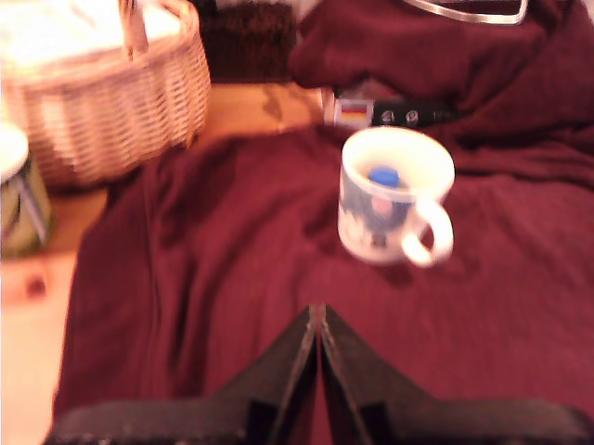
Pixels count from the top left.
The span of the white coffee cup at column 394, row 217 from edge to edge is 2.9 in.
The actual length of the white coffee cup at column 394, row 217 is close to 4.3 in.
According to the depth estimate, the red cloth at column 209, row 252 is 12.9 in from the camera.
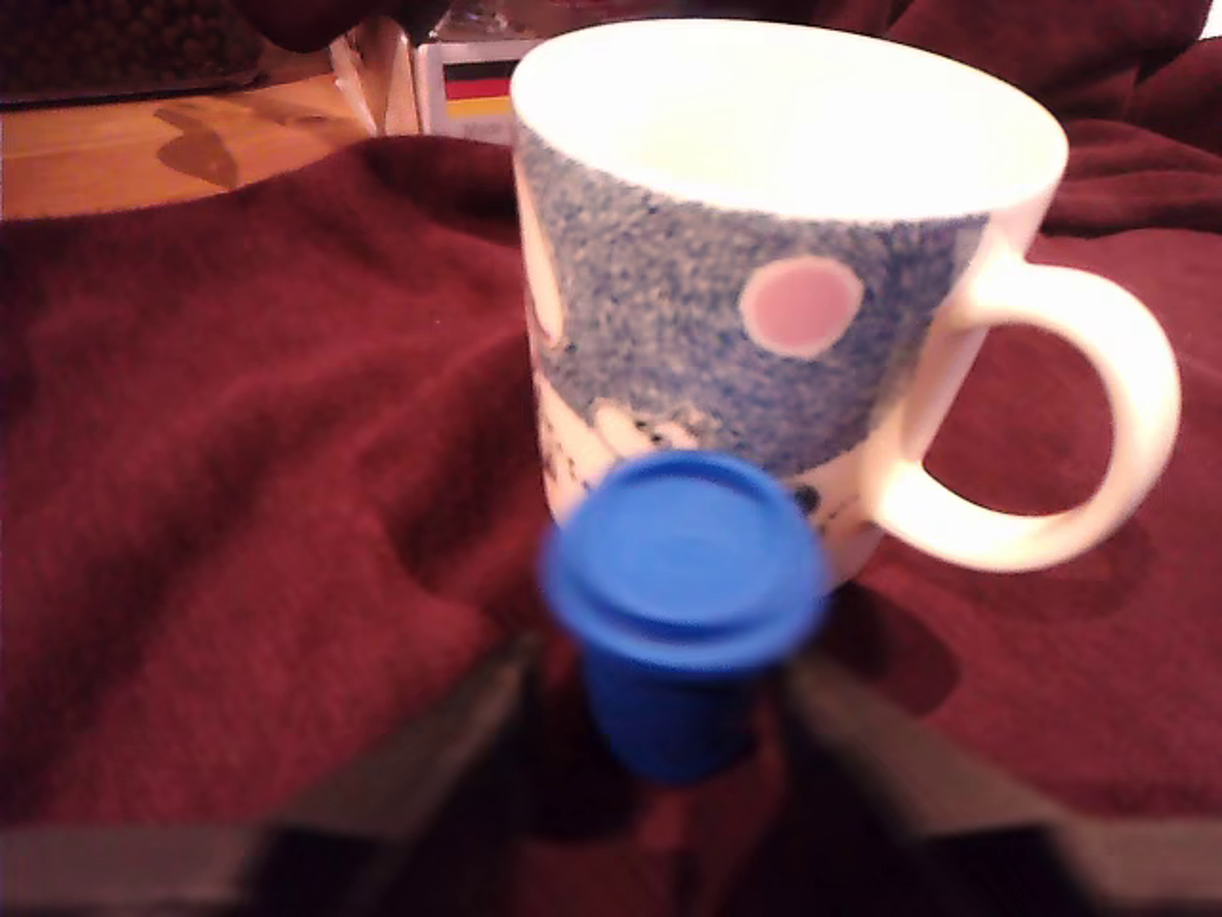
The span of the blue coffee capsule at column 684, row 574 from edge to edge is 1.3 in.
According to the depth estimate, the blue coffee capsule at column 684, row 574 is 4.2 in from the camera.
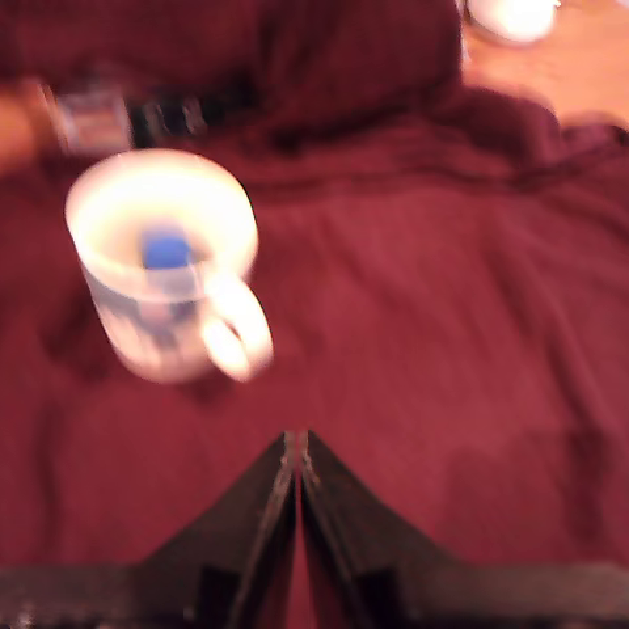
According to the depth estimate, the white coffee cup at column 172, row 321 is 10.7 in from the camera.
